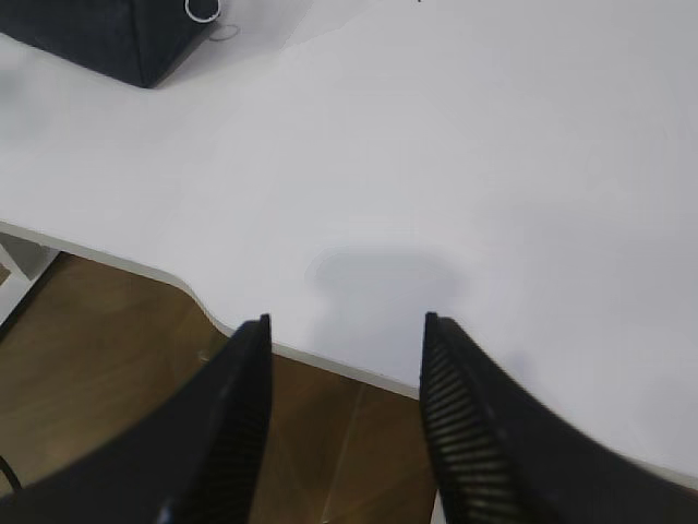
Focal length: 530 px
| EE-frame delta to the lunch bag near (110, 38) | 18.3 centimetres to the left / 4.2 centimetres up / 37.2 centimetres forward |
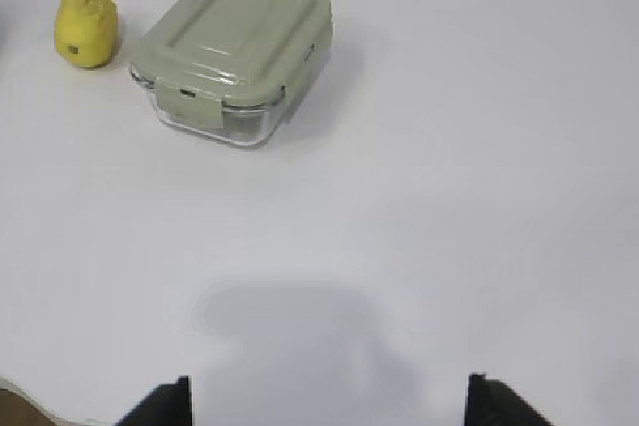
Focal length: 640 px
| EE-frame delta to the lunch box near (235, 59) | 5.1 centimetres to the left / 3.8 centimetres up / 33.3 centimetres forward |
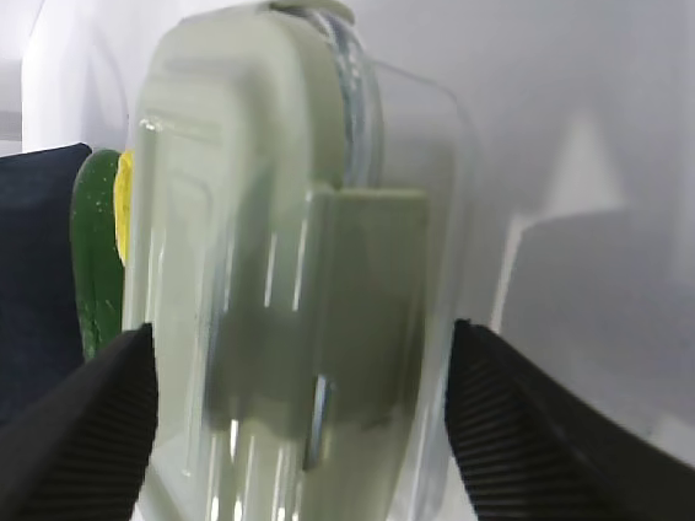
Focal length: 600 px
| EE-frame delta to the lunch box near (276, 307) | 0.4 centimetres to the left / 1.7 centimetres up / 0.6 centimetres back |
